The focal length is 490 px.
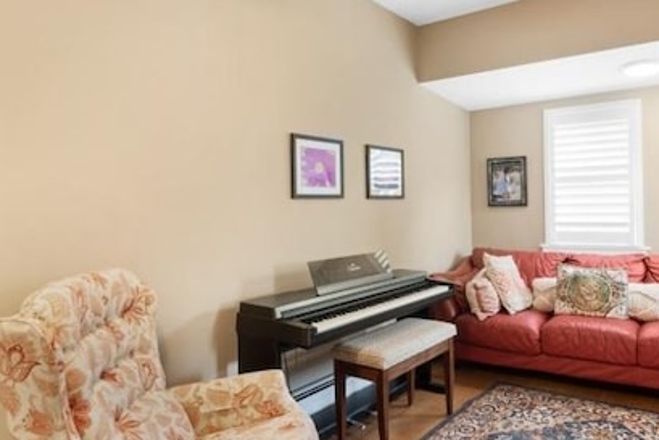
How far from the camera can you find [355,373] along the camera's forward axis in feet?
8.61

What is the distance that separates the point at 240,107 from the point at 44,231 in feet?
3.60

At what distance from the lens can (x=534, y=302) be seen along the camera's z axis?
3670 mm

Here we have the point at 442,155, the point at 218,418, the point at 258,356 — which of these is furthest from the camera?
the point at 442,155

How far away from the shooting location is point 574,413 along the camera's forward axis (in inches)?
110

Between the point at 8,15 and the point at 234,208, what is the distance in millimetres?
1182

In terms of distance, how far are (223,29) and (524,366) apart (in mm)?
2877

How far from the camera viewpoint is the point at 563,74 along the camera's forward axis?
3.54 m

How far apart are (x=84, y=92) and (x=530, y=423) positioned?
2789 millimetres

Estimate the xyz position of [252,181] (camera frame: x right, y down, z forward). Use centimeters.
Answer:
(-40, -21, 273)

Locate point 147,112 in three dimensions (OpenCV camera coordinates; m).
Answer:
(-0.79, -0.48, 2.32)

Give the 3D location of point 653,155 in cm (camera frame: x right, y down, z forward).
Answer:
(268, -53, 371)

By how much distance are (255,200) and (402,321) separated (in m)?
1.21

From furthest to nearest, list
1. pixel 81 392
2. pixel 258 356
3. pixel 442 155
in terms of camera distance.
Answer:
pixel 442 155
pixel 258 356
pixel 81 392

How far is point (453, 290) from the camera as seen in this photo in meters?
3.41

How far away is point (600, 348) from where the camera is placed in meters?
3.02

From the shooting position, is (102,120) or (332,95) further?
(332,95)

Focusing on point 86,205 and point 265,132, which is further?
point 265,132

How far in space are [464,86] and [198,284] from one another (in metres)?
2.69

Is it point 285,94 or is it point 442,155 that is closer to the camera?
point 285,94

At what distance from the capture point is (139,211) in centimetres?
229

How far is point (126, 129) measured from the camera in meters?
2.25

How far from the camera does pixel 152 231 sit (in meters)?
2.33
